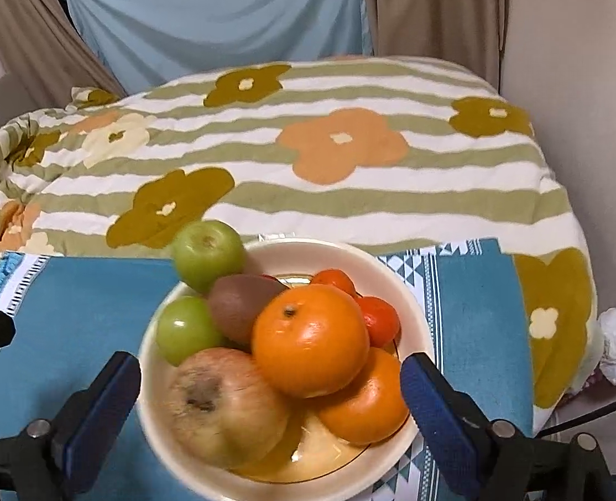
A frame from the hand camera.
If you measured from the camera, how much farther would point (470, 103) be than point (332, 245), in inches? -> 20.1 in.
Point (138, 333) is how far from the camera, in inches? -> 10.5 in.
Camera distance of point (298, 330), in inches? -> 6.1 in.
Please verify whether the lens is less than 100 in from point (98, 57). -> Yes.
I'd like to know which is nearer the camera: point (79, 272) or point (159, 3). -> Point (79, 272).
